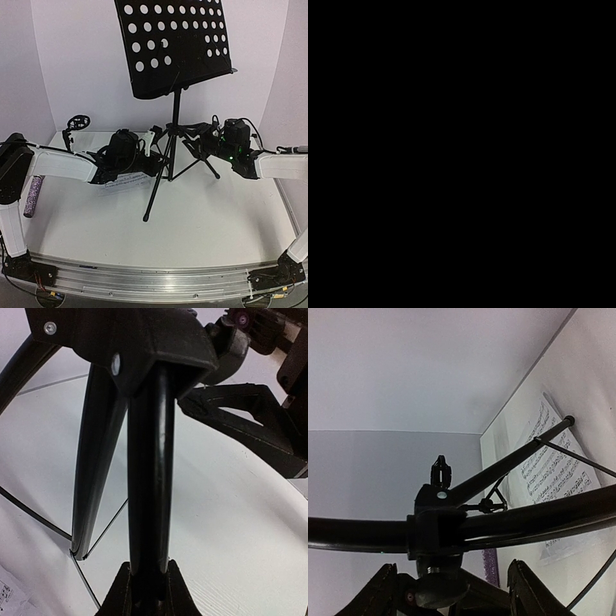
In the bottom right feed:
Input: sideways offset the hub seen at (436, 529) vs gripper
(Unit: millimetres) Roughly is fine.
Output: 7 millimetres left
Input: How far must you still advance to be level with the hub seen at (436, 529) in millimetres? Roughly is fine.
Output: about 9 millimetres
